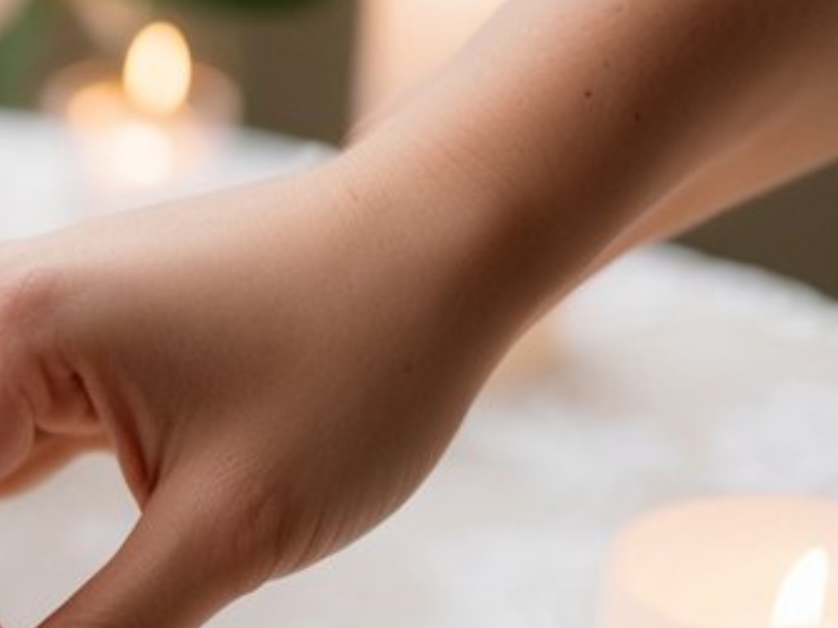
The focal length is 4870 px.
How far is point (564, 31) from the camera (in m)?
0.89
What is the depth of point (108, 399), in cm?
86.5
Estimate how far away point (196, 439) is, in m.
0.86
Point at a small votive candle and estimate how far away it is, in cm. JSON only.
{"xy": [143, 116], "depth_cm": 139.7}
